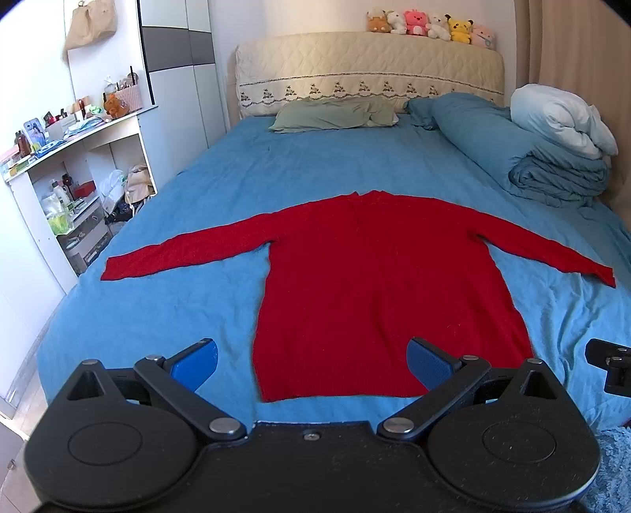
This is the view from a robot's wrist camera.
Operator: From the camera's viewpoint, is the long-sleeved sweater @ (379,292) closer in than the cream quilted headboard @ (371,71)? Format: JSON
Robot: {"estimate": true}
Operator: For this image, determine the depth of the blue-sheeted bed @ (166,316). Measure in centimeters. Format: JSON
Robot: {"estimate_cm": 45.1}
Operator: How far back from the lens is the spot at (182,341), in centimeters? Format: JSON
Robot: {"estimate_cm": 40.9}
Operator: distance from camera to the spot at (373,334), in centimeters? Format: JSON
Robot: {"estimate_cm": 39.9}
Operator: Can you tell how far the spot at (114,151) is from the camera, in centimeters? Format: JSON
Robot: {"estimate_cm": 109.4}
Operator: Depth of the spot at (459,324) from the viewer, in centimeters? Format: JSON
Robot: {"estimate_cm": 38.5}
Operator: Is the spot at (470,96) nearer to the camera than the spot at (258,45), or the other way round? Format: JSON
Robot: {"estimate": "spot at (470,96)"}
Operator: How far back from the lens is the spot at (390,134), in centimeters? Format: JSON
Robot: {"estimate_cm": 123.0}
